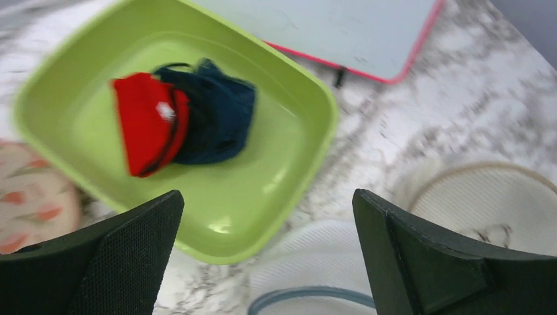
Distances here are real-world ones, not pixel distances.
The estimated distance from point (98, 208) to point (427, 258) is 419 mm.
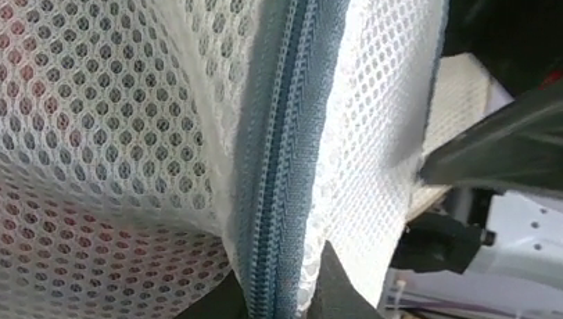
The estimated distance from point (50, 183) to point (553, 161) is 168 mm.
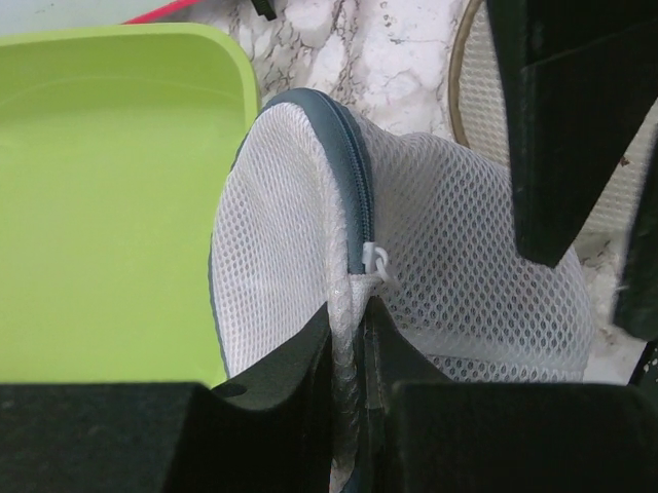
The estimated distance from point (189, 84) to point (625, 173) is 308 mm.
